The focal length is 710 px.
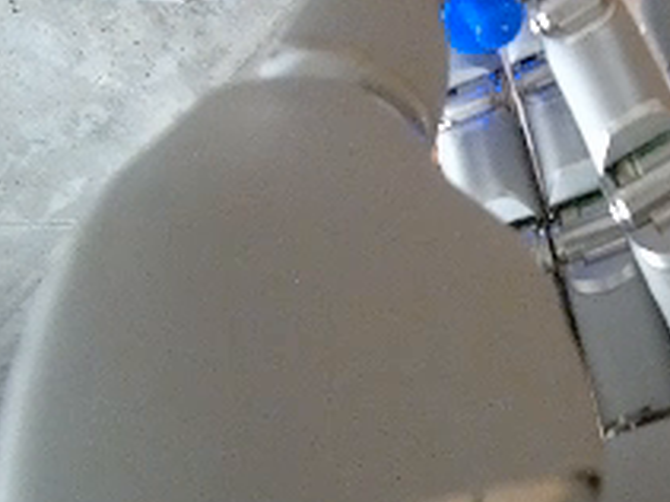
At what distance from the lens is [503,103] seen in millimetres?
132

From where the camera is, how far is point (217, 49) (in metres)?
1.015

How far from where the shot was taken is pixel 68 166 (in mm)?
1125

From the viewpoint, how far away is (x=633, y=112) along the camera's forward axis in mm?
98

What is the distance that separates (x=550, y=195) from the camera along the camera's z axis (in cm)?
12.2

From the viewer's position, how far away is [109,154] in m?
1.117
